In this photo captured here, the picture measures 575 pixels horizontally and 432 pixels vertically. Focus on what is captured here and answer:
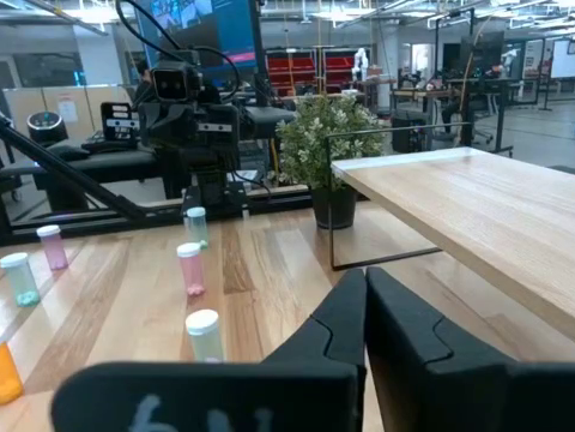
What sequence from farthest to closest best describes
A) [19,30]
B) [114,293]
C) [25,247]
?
[19,30], [25,247], [114,293]

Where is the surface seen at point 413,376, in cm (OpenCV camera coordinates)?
(2.1, 2.6, 6.1)

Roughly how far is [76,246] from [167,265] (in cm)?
21.1

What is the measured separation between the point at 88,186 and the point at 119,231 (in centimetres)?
9.3

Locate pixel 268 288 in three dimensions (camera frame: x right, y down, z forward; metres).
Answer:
(-0.022, 0.092, 0.496)

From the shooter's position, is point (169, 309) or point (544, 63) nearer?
point (169, 309)

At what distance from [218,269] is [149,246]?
0.559 ft

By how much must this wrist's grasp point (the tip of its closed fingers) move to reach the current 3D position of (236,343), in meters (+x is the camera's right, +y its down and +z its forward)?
(-0.073, 0.108, 0.290)

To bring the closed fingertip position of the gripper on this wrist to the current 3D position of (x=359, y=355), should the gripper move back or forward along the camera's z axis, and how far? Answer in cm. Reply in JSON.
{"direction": "back", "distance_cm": 4.7}

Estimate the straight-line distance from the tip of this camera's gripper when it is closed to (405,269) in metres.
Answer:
0.429

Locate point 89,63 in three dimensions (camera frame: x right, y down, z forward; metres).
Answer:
(-1.886, -1.465, 3.954)

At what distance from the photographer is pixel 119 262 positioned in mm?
613

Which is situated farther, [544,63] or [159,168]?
[544,63]

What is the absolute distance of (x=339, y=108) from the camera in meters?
0.564

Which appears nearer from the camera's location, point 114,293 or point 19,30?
point 114,293

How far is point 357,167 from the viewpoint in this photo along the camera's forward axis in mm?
438

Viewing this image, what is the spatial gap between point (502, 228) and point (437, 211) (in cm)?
5.1

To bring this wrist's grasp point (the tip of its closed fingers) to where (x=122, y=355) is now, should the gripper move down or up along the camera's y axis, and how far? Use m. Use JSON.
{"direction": "down", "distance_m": 0.117}

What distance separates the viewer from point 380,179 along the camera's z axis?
0.381 m

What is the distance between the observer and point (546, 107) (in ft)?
13.201

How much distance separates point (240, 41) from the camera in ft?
3.035

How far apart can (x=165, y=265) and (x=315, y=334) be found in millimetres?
554

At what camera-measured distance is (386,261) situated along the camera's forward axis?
1.763ft

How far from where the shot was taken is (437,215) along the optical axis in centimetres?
27.5

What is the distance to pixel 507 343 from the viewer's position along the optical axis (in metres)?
0.348

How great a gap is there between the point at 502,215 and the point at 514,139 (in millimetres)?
4429

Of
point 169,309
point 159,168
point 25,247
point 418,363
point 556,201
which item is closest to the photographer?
point 418,363
